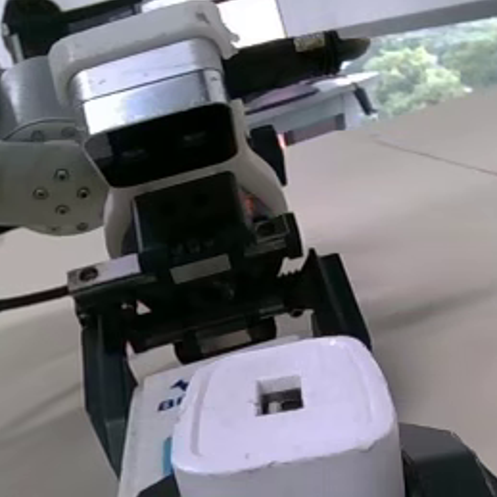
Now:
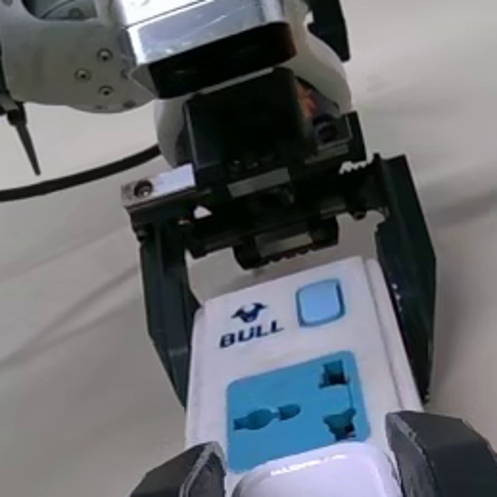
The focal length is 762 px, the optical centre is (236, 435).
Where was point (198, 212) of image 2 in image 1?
[140, 307]
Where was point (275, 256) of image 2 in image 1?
[215, 352]
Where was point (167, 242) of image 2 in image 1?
[109, 328]
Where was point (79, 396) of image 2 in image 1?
[21, 493]
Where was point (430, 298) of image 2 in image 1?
hidden
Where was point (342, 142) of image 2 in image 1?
[280, 237]
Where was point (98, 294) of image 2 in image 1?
[46, 408]
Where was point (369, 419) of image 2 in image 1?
hidden
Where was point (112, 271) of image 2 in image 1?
[60, 390]
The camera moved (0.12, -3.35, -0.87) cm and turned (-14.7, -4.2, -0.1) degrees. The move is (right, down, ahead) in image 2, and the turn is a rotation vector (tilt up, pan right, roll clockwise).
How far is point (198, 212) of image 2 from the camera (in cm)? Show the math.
Same point in image 1: (140, 307)
Lens distortion: small
Without the rotation = (140, 307) rotated by (14.7, 4.2, 0.1) degrees = (192, 93)
Shift in y = 93 - 212 = -119 px
Pixels from centre = 93 - 435 = -342 px
Depth = (focal length · move down - pixels from centre · move ahead) / shift = (762 · (-3.35) - (-342) · (-0.87)) / (-119) = (-2552.7 - 297.54) / (-119) = -2850.24 / (-119) = 24.0 cm
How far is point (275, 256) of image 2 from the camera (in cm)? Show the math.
Same point in image 1: (215, 352)
Lens distortion: small
Without the rotation = (215, 352) rotated by (14.7, 4.2, 0.1) degrees = (272, 144)
Shift in y = 144 - 256 = -112 px
Pixels from centre = 144 - 435 = -291 px
Depth = (focal length · move down - pixels from centre · move ahead) / shift = (762 · (-3.35) - (-291) · (-0.87)) / (-112) = (-2552.7 - 253.17) / (-112) = -2805.87 / (-112) = 25.1 cm
